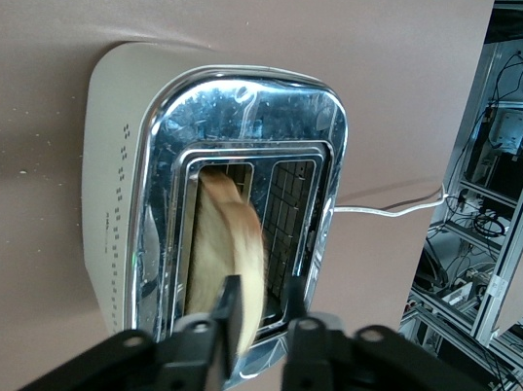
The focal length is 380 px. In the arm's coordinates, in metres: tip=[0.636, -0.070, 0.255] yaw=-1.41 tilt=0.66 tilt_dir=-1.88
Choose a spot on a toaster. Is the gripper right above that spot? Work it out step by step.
Toaster: pixel (173, 111)
Going straight down, the gripper lands at: (194, 218)
Error right in the picture ≈ -0.005 m
Error up in the picture ≈ 0.066 m
Picture right, in the arm's axes = (cos(yaw), sin(yaw)) = (cos(-1.41), sin(-1.41)) = (0.160, -0.987)
Picture up, in the arm's axes = (-sin(yaw), cos(yaw)) = (0.987, 0.160)
Move = error right × picture right + error up × picture up = -0.005 × (0.160, -0.987) + 0.066 × (0.987, 0.160) = (0.064, 0.015) m
New position = tip + move = (0.636, -0.070) + (0.064, 0.015) = (0.700, -0.055) m
Distance to move = √(0.064² + 0.015²) = 0.066 m
Lined up (within 0.02 m)? 0.066 ≥ 0.02, so no
